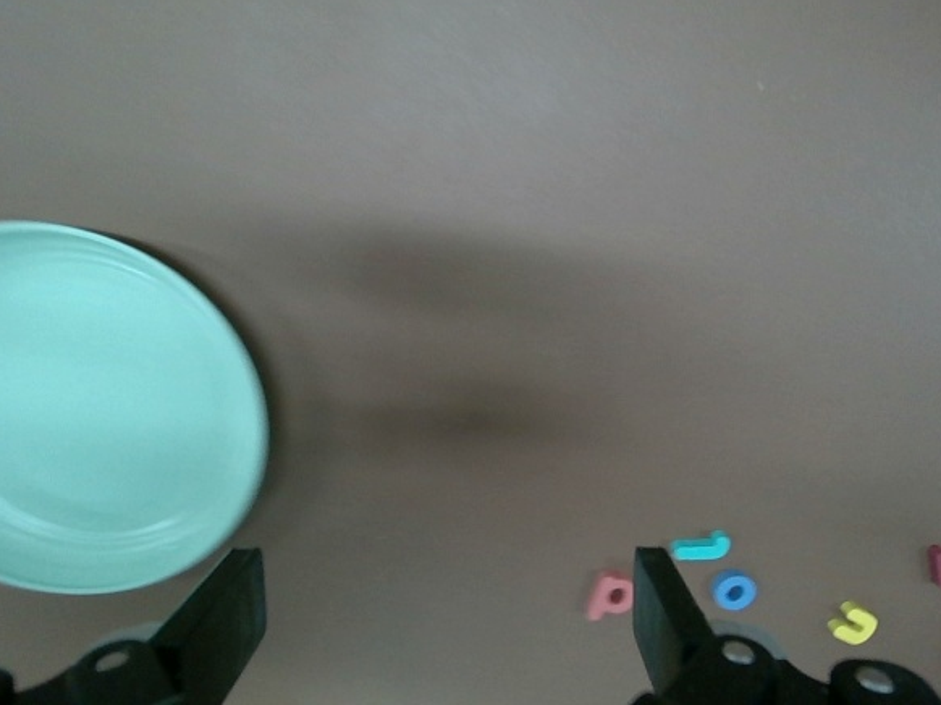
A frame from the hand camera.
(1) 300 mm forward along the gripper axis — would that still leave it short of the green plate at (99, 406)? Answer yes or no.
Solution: no
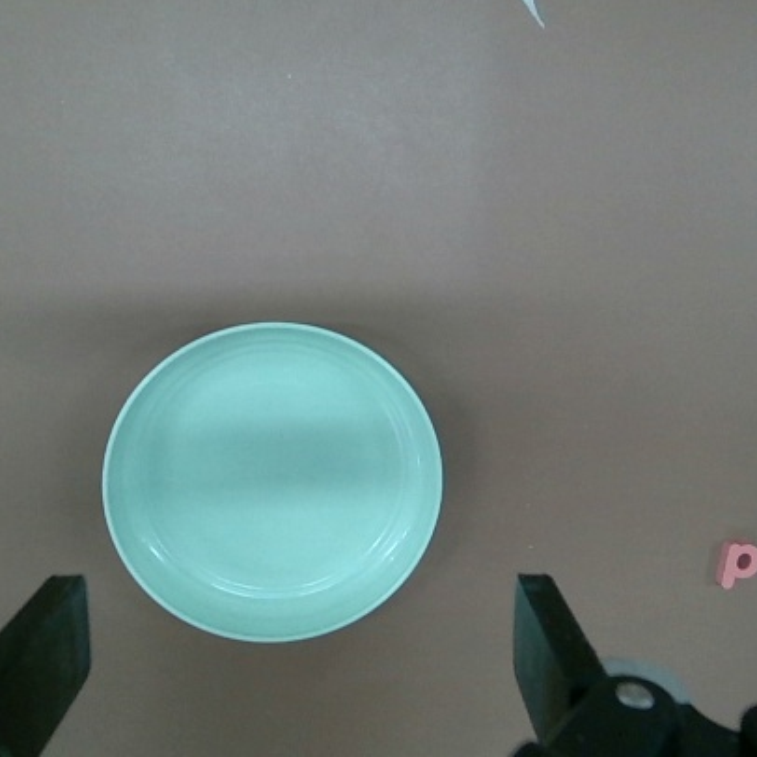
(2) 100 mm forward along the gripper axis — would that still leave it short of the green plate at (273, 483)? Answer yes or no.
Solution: yes
